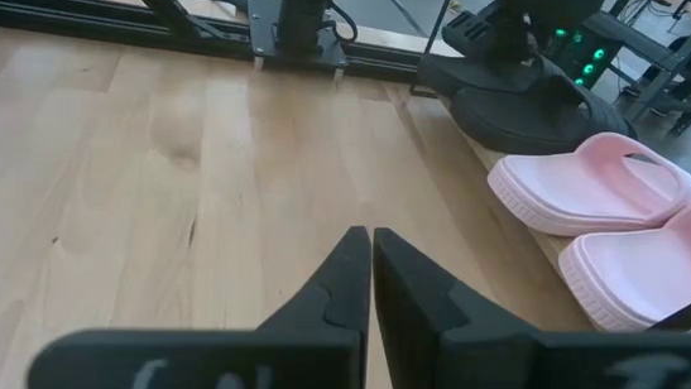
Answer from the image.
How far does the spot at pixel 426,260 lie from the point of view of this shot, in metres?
0.086
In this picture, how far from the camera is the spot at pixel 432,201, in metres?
0.414
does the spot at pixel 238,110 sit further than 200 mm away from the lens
yes
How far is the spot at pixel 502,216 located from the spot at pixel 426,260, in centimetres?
36.9
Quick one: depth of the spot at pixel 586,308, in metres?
0.289
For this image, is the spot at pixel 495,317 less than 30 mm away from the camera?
no
